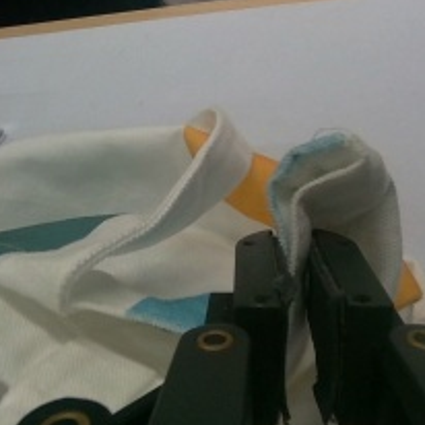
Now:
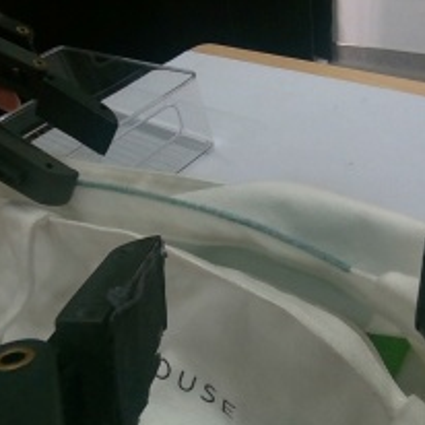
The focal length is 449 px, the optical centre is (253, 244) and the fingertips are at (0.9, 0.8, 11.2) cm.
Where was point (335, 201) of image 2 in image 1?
[81, 139]
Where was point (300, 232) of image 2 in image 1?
[58, 184]
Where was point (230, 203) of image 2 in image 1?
out of view
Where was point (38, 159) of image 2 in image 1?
out of view
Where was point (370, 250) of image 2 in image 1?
[133, 174]
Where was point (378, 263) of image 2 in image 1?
[146, 186]
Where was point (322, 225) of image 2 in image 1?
[76, 167]
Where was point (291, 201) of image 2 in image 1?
[36, 155]
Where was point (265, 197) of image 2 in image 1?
[9, 160]
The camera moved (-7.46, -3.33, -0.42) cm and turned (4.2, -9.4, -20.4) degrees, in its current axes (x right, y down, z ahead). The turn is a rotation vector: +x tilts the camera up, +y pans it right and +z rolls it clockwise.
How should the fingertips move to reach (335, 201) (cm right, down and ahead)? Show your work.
Match in image 1: (81, 139)
Lens distortion: small
Without the rotation = (81, 139) rotated by (-4.2, 9.4, 20.4) degrees = (200, 139)
Shift in x = 200 - 335 = -135 px
Pixels from centre = 200 - 253 = -53 px
Depth = (focal length * move right - pixels from centre * move ahead) / shift = (449 * (-7.46) - (-53) * (-0.42)) / (-135) = (-3349.54 - 22.26) / (-135) = -3371.8 / (-135) = 25.0 cm
Right of the camera = (x - centre x) * depth / focal length = (335 - 253) * 25.0 / 449 = 4.6 cm
Down from the camera = (y - centre y) * depth / focal length = (201 - 244) * 25.0 / 449 = -2.4 cm
From the fingertips = (right, down, depth) - fingertips = (4.6, -2.4, 25.0) - (0.9, 0.8, 11.2) = (3.7, -3.2, 13.8) cm
Between the fingers? no
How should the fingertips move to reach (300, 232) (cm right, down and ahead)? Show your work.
Match in image 1: (58, 184)
Lens distortion: small
Without the rotation = (58, 184) rotated by (-4.2, 9.4, 20.4) degrees = (166, 171)
Shift in x = 166 - 300 = -134 px
Pixels from centre = 166 - 253 = -87 px
Depth = (focal length * move right - pixels from centre * move ahead) / shift = (449 * (-7.46) - (-87) * (-0.42)) / (-134) = (-3349.54 - 36.54) / (-134) = -3386.08 / (-134) = 25.3 cm
Right of the camera = (x - centre x) * depth / focal length = (300 - 253) * 25.3 / 449 = 2.6 cm
Down from the camera = (y - centre y) * depth / focal length = (232 - 244) * 25.3 / 449 = -0.7 cm
From the fingertips = (right, down, depth) - fingertips = (2.6, -0.7, 25.3) - (0.9, 0.8, 11.2) = (1.7, -1.5, 14.1) cm
Between the fingers? no
